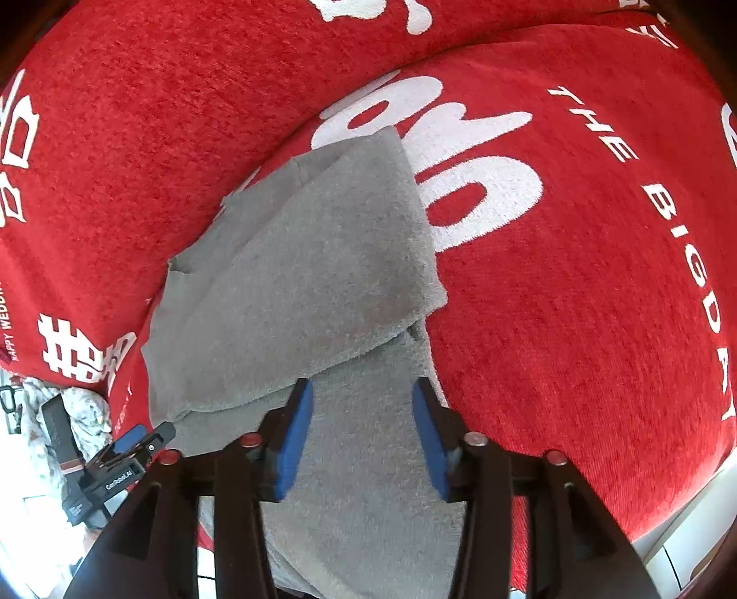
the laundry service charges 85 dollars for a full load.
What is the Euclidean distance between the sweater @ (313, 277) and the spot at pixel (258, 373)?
98mm
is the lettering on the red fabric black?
no, the lettering on the red fabric is white.
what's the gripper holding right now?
nothing, its jaws are open
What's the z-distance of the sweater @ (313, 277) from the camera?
216mm
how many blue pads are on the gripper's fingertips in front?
there are two blue pads.
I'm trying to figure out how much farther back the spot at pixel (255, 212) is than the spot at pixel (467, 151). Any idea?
96mm
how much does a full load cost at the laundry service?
85 dollars
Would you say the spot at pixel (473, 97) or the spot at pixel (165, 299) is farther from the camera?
the spot at pixel (165, 299)
